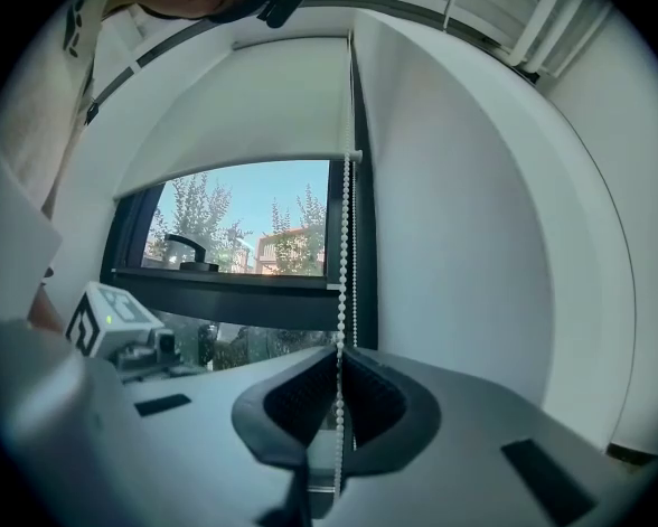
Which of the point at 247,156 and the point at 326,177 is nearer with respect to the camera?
the point at 247,156

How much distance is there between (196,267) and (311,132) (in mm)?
393

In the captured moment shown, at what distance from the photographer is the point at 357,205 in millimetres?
286

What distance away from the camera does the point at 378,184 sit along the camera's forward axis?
0.855 ft

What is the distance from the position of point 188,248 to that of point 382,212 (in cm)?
44.5

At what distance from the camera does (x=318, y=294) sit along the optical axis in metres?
0.301

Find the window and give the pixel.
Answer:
(251, 241)

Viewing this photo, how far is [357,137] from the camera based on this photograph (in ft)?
1.052

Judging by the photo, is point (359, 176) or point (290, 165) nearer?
point (359, 176)

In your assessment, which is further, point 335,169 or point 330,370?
point 335,169

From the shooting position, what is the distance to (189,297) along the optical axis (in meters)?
0.312

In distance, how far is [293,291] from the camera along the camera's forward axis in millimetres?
303

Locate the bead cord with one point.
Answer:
(341,262)

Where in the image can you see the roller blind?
(245, 104)

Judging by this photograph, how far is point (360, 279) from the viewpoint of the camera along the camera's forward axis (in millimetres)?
254

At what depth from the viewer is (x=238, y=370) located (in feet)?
0.219

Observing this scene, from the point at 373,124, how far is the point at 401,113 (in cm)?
18.2

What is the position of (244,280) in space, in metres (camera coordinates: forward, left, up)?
(0.301, 0.158, -0.031)

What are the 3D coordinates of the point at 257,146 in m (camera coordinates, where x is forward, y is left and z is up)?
(0.293, 0.146, 0.237)

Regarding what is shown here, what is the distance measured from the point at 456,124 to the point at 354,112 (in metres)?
0.395
